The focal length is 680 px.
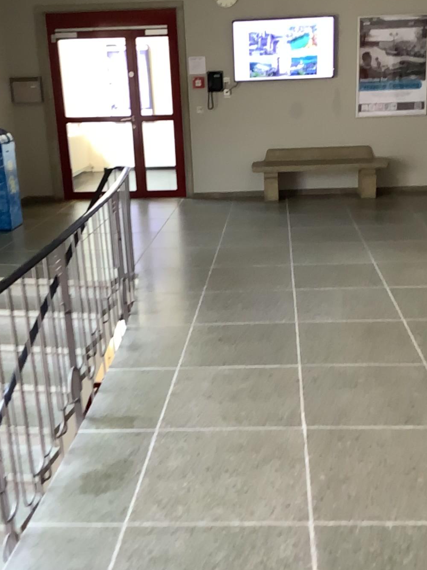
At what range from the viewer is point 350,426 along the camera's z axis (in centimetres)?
312

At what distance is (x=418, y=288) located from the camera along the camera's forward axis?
4878 millimetres

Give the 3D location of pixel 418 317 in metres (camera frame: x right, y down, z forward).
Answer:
(1.33, 0.21, 4.37)

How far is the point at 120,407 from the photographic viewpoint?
3.44m

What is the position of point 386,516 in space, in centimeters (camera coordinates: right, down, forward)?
(63, 84, 250)

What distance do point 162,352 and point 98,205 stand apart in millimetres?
956

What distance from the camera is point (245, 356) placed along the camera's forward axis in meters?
3.96

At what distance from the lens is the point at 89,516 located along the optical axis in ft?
8.61

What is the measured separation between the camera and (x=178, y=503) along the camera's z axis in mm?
2672

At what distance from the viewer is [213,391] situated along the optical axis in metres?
3.56

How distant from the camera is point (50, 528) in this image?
8.40 feet

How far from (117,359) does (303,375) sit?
1.09m

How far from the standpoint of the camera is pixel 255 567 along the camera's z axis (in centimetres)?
231

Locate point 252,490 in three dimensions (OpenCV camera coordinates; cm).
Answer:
(15, 81, 272)
